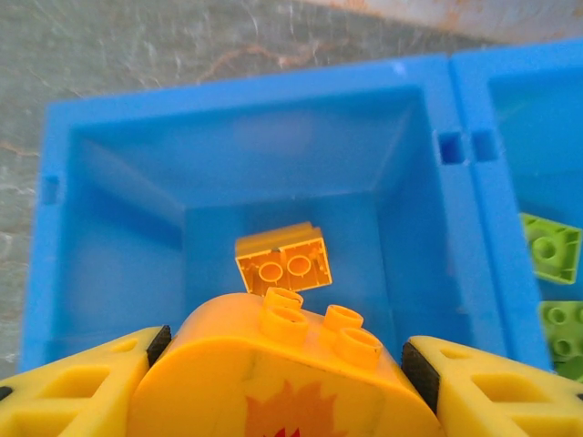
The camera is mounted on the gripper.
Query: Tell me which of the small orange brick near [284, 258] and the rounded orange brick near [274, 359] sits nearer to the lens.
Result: The rounded orange brick
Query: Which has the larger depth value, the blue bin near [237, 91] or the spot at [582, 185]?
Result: The spot at [582, 185]
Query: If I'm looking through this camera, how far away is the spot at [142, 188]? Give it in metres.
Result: 0.181 m
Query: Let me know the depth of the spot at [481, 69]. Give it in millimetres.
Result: 123 mm
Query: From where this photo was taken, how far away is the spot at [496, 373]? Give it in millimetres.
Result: 70 mm
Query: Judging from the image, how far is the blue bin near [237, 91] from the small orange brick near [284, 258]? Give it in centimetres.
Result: 9.4 cm
